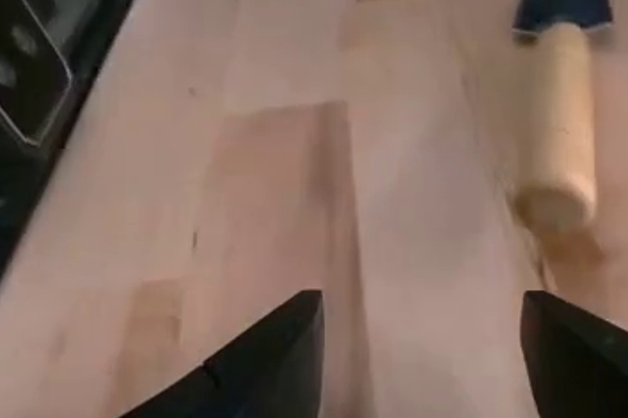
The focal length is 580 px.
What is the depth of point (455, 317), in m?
0.137
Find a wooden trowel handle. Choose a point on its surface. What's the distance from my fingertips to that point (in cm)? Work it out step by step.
Where the fingertips would meet: pixel (436, 312), depth ≈ 10.9 cm
Wooden trowel handle: pixel (554, 197), depth ≈ 12.7 cm
Forward = object depth - fingertip depth = 12.7 - 10.9 = 1.8 cm
Right of the fingertips ≈ 2.8 cm
Down from the fingertips ≈ -2.2 cm
Total distance = √(forward² + right² + down²) = √(1.8² + 2.8² + (-2.2)²) = 4.0 cm
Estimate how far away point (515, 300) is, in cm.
13.9
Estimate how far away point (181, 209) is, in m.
0.174
